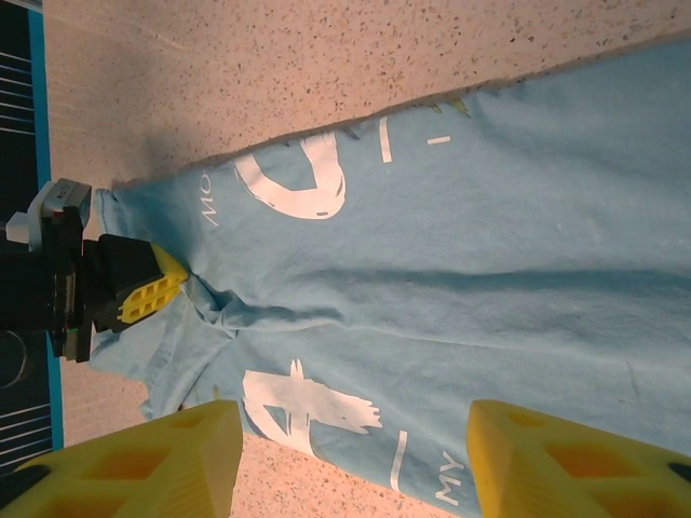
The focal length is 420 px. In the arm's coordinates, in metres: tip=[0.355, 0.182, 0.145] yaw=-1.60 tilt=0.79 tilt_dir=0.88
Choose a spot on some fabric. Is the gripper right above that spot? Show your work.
Fabric: at (416, 269)
Where the gripper would land: (528, 334)
Error right in the image ≈ -0.058 m
Error up in the image ≈ 0.030 m
Image right, in the arm's axes = (cos(yaw), sin(yaw)) = (cos(-1.60), sin(-1.60)) = (-0.029, -1.000)
Image up, in the arm's axes = (-sin(yaw), cos(yaw)) = (1.000, -0.029)
Move = error right * image right + error up * image up = -0.058 * (-0.029, -1.000) + 0.030 * (1.000, -0.029) = (0.032, 0.057) m
Goal = tip + move = (0.355, 0.182) + (0.032, 0.057) = (0.387, 0.239) m
Length of the move = sqrt(0.032^2 + 0.057^2) = 0.065 m
Lined up (within 0.02 m)? 0.065 >= 0.02, so no
